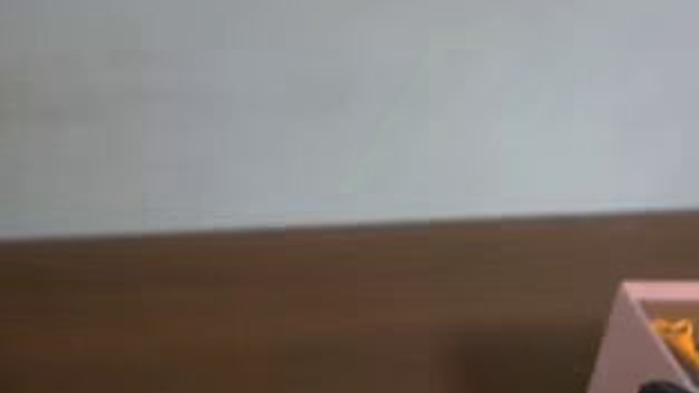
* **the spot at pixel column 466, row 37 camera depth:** 609 millimeters
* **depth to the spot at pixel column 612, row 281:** 625 millimeters
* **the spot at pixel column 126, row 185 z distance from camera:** 617 millimeters
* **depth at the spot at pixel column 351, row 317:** 562 millimeters
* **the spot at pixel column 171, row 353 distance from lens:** 512 millimeters
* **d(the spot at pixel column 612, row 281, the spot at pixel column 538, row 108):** 159 millimeters
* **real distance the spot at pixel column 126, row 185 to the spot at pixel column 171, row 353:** 173 millimeters
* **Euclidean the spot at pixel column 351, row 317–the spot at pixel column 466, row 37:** 248 millimeters
